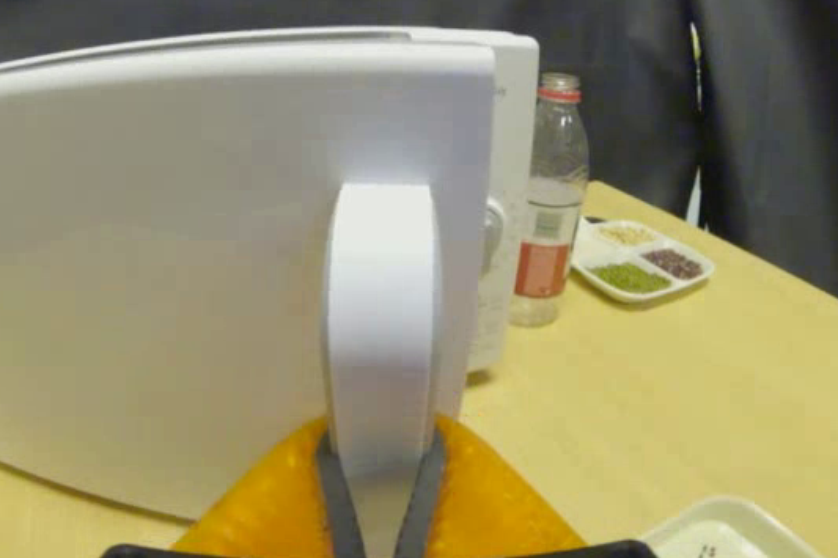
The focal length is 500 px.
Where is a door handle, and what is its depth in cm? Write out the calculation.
Pixel: (382, 329)
Edge pixels: (327, 370), (433, 370)
Apparent span = 433 - 327 = 106 px
Real span ~ 2.0 cm
Distance = focal length * real span / apparent span = 500 * 2.0 / 106 = 9.4 cm
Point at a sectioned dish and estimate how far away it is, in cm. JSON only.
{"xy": [642, 260], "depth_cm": 48.3}
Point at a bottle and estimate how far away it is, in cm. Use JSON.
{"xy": [549, 203], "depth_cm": 35.8}
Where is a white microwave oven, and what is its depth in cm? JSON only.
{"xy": [126, 267], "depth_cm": 11.4}
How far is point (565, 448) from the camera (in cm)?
27.9
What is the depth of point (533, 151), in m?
0.35
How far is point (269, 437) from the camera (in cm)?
13.6
